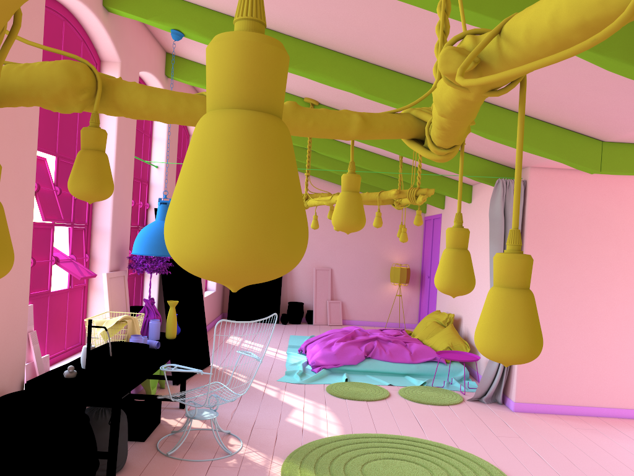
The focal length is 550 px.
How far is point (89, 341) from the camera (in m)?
4.16
